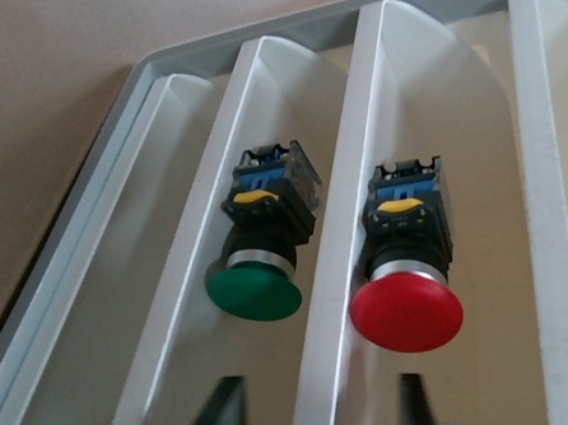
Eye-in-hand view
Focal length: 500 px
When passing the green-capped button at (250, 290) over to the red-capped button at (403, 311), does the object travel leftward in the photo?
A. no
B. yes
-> A.
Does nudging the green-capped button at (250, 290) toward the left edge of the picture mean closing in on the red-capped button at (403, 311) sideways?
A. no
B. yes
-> A.
